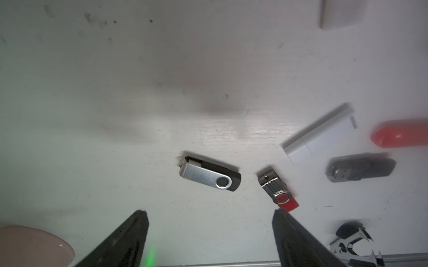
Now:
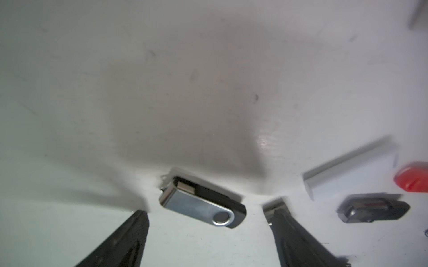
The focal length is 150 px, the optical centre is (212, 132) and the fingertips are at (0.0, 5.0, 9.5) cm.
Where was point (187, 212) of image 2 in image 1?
[198, 180]
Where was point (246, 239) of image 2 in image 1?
[252, 204]
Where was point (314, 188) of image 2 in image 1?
[289, 154]
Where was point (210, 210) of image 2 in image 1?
[213, 177]
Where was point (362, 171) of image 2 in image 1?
[327, 135]
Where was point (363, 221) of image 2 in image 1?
[351, 179]
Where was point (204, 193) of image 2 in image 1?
[208, 166]
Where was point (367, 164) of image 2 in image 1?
[329, 129]
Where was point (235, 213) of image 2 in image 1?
[232, 178]
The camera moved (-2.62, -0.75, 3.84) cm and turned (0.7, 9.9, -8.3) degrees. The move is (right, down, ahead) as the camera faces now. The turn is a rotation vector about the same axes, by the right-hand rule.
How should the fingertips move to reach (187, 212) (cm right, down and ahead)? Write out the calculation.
In image 1: (198, 180)
Lens distortion: small
Without the rotation = (198, 180) rotated by (-0.7, -9.9, 8.3) degrees = (164, 179)
Disparity in y = 179 - 212 = -33 px
Pixels from centre = 179 - 132 = 47 px
Depth = (focal length * move down - pixels from centre * move ahead) / disparity = (150 * (-0.75) - 47 * 3.84) / (-33) = (-112.5 - 180.48) / (-33) = -292.98 / (-33) = 8.9 cm
Right of the camera ≈ -1.5 cm
Down from the camera ≈ 4.5 cm
From the fingertips = (right, down, depth) - fingertips = (-1.5, 4.5, 8.9) - (0.0, 5.0, 9.5) = (-1.5, -0.5, -0.6) cm
If I closed now, would that point be between the fingertips? yes
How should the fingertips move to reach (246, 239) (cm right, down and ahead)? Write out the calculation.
In image 1: (252, 204)
Lens distortion: small
Without the rotation = (252, 204) rotated by (-0.7, -9.9, 8.3) degrees = (215, 208)
Disparity in x = 215 - 246 = -31 px
Pixels from centre = 215 - 212 = 3 px
Depth = (focal length * move right - pixels from centre * move ahead) / disparity = (150 * (-2.62) - 3 * 3.84) / (-31) = (-393 - 11.52) / (-31) = -404.52 / (-31) = 13.0 cm
Right of the camera ≈ 3.0 cm
Down from the camera ≈ 8.7 cm
From the fingertips = (right, down, depth) - fingertips = (3.0, 8.7, 13.0) - (0.0, 5.0, 9.5) = (3.0, 3.7, 3.5) cm
If I closed now, would that point be between the fingertips? no
